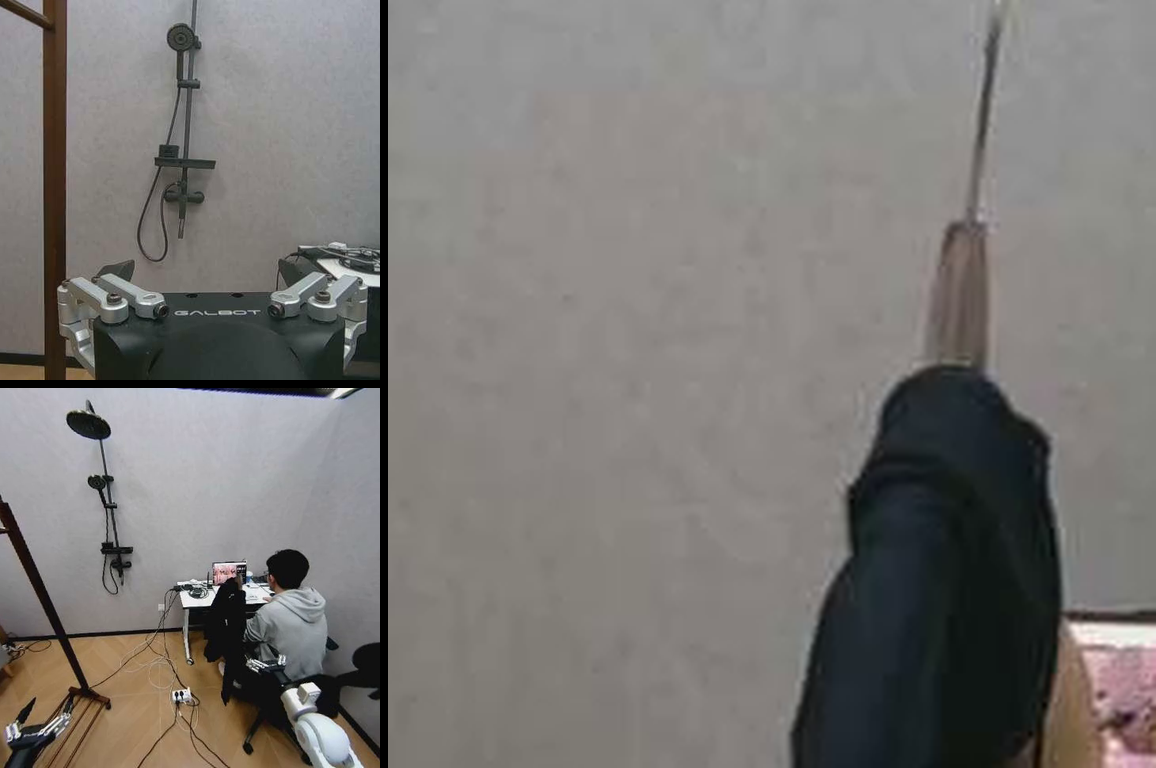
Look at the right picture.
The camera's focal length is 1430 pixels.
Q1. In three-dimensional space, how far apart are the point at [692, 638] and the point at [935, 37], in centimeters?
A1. 62.4cm.

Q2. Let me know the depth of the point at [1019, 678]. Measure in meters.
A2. 0.417m.

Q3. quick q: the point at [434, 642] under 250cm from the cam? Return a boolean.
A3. True

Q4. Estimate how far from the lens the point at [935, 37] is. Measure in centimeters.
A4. 141.3cm.

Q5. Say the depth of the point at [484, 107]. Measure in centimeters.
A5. 142.6cm.

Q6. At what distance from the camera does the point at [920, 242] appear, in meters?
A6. 1.363m.

